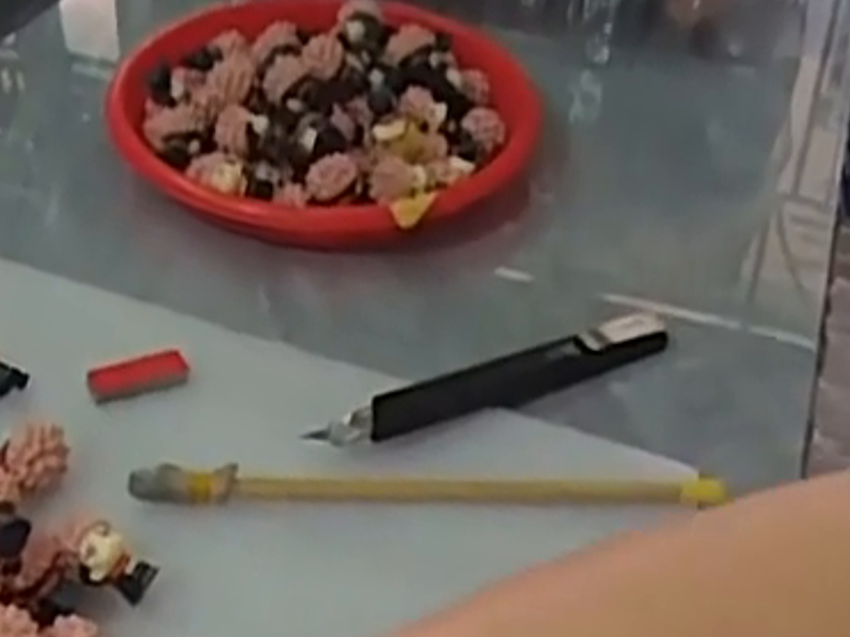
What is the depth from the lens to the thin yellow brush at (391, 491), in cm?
42.2
